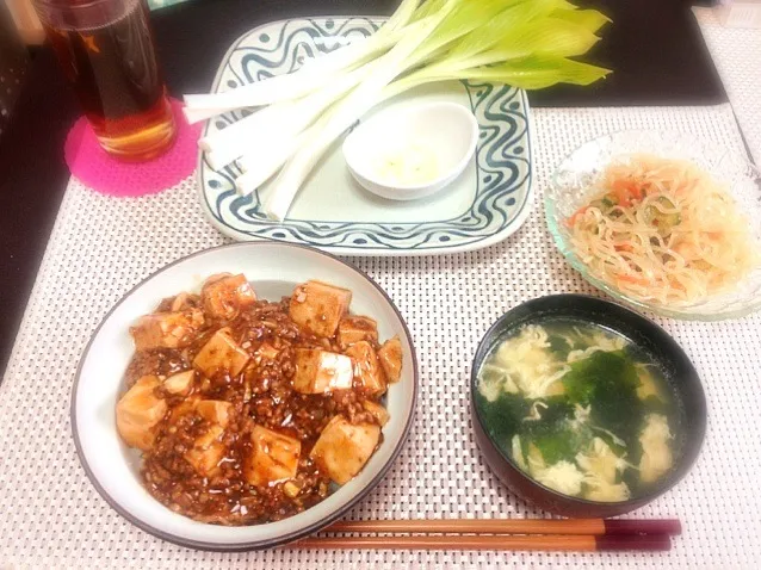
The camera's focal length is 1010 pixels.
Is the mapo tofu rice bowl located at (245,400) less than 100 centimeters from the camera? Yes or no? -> yes
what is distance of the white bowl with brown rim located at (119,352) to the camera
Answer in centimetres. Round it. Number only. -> 55
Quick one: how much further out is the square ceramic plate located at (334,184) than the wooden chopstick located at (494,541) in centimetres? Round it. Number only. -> 18
